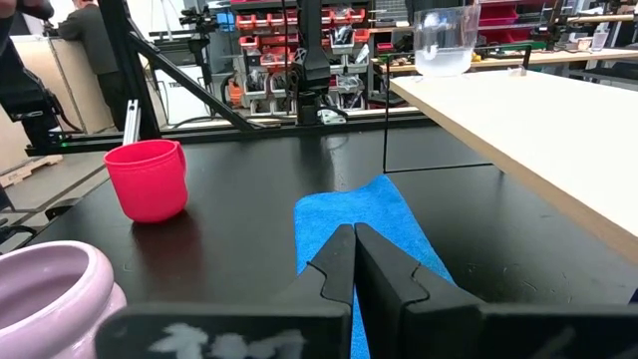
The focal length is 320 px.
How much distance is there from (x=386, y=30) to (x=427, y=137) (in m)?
3.022

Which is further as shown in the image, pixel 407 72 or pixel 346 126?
pixel 407 72

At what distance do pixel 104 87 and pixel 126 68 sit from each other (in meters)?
3.481

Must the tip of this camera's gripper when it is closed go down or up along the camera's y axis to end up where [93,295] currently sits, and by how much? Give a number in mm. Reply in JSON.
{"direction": "down", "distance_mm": 45}

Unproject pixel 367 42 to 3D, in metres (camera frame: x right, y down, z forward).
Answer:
(0.316, -0.940, 2.178)

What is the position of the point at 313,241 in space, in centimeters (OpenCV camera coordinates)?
(-0.8, 6.9, 36.6)

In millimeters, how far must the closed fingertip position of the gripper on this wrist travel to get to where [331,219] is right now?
296

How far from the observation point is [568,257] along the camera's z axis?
319mm

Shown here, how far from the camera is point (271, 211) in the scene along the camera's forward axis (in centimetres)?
43.6

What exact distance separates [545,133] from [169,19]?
3888 mm

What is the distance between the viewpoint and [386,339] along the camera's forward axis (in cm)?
6.9

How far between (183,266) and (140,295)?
0.160 ft

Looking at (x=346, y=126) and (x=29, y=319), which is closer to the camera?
(x=29, y=319)

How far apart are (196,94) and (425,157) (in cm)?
48.0

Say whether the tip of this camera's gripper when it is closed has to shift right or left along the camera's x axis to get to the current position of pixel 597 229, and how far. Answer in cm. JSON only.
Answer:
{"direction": "right", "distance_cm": 10.8}

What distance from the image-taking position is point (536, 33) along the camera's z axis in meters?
2.595

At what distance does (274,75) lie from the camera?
232.0 centimetres

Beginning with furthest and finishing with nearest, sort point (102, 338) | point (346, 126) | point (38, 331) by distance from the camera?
point (346, 126) → point (38, 331) → point (102, 338)

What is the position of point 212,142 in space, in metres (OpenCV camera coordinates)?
(-0.241, -0.087, 0.719)

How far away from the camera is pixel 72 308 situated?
167 millimetres

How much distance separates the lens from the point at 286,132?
0.722m

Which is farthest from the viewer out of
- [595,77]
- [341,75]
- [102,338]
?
[595,77]

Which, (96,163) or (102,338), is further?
(96,163)

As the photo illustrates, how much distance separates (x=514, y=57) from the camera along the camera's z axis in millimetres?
2250

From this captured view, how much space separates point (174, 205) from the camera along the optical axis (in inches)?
16.81

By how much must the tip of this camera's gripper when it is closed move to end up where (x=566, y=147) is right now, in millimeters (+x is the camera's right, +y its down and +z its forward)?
(143, -40, 91)

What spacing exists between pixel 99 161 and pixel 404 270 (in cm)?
386.0
